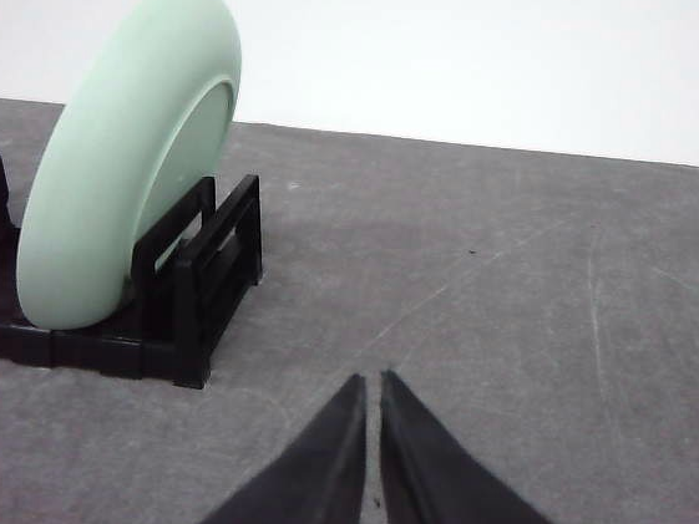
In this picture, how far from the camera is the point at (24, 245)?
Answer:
Roughly 22.9 centimeters from the viewpoint.
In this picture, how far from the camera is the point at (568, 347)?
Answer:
Roughly 35.3 centimeters from the viewpoint.
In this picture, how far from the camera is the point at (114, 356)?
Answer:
Roughly 30.6 centimeters from the viewpoint.
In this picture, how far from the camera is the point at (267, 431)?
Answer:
Roughly 28.2 centimeters from the viewpoint.
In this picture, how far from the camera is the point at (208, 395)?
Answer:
Roughly 30.2 centimeters from the viewpoint.
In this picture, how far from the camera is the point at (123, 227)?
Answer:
Roughly 25.3 centimeters from the viewpoint.
